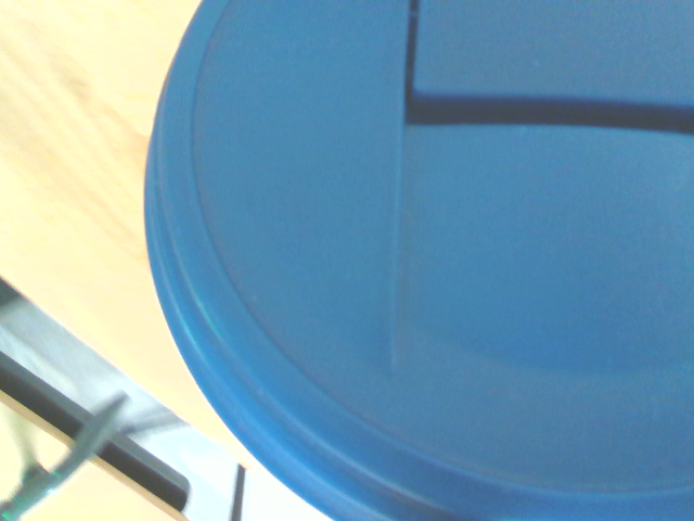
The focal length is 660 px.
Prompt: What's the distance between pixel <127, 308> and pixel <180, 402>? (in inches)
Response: It comes to 2.4in.

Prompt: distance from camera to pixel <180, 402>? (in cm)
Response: The camera is 36.5cm from pixel <180, 402>.

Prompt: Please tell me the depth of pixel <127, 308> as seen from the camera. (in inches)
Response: 13.5in, roughly.

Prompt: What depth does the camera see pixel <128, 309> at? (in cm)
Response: 34.4cm from the camera.

